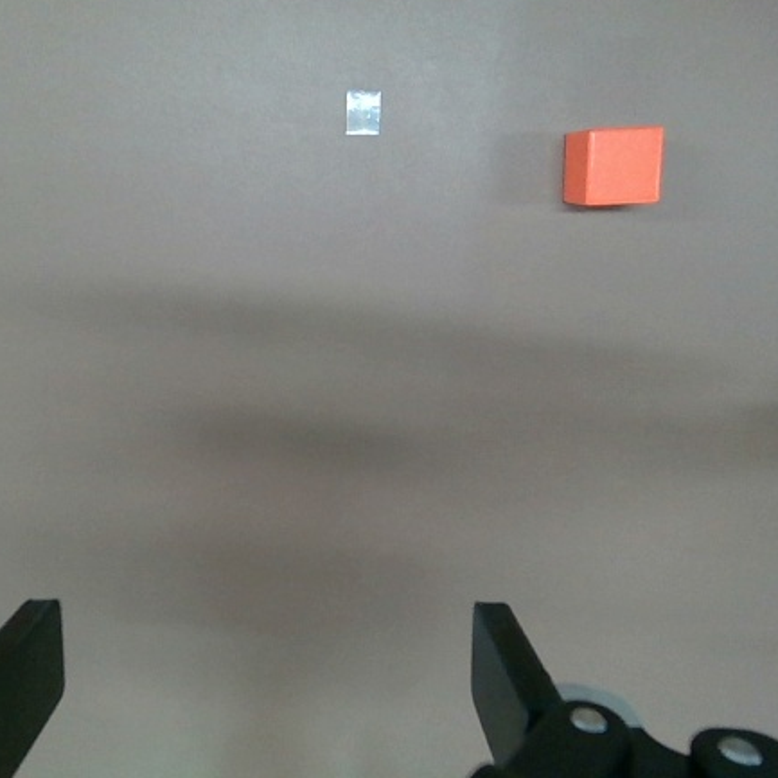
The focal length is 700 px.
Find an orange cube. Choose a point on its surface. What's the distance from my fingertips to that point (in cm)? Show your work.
Where the fingertips would meet: at (269, 617), depth ≈ 16.4 cm
Orange cube: at (613, 166), depth ≈ 46.2 cm
Ahead = object depth - fingertip depth = 46.2 - 16.4 = 29.8 cm
Right of the fingertips ≈ 21.1 cm
Down from the fingertips ≈ -18.8 cm
Total distance = √(ahead² + right² + down²) = √(29.8² + 21.1² + (-18.8)²) = 41.1 cm
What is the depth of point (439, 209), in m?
0.51
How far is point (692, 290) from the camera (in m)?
0.53
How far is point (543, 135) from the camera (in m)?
0.50
